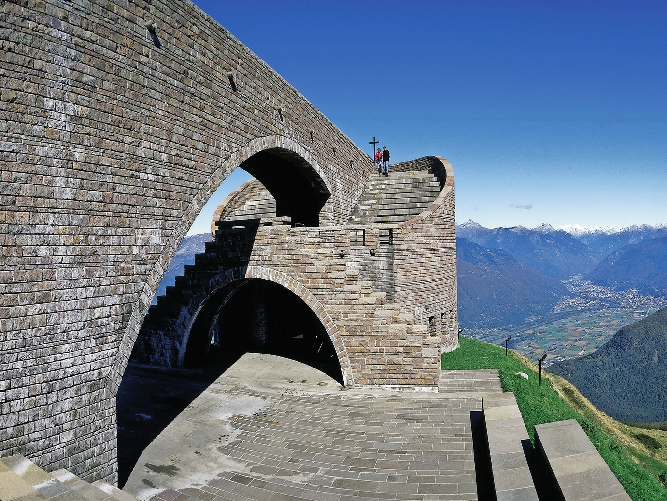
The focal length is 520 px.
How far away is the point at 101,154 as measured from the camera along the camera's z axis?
668 centimetres

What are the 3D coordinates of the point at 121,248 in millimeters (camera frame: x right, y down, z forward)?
(-3004, -31, 7015)

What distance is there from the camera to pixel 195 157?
8713 millimetres

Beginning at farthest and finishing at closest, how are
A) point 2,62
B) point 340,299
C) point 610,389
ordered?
point 610,389 > point 340,299 > point 2,62

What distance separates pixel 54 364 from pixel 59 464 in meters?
1.27

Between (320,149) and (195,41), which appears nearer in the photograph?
(195,41)

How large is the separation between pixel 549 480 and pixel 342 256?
7182mm

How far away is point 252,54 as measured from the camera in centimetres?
1094

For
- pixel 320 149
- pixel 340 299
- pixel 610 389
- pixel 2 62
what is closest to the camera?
pixel 2 62

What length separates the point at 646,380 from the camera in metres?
85.2

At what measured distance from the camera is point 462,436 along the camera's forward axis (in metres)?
9.32

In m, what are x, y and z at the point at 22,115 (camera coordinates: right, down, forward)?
(-3.67, -1.60, 5.72)

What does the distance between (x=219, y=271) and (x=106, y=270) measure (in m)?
7.09

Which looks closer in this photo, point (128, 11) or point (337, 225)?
point (128, 11)

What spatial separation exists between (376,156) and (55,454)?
20.1 meters

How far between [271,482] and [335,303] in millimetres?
5604

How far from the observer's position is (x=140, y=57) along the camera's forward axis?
732cm

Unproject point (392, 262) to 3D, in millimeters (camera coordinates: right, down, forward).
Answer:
(1482, 305, 13587)

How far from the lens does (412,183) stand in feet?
63.6

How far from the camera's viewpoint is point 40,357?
5990 mm

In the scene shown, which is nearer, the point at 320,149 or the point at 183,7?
the point at 183,7

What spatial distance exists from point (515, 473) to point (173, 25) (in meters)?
8.09

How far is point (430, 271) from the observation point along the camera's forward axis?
15491 mm
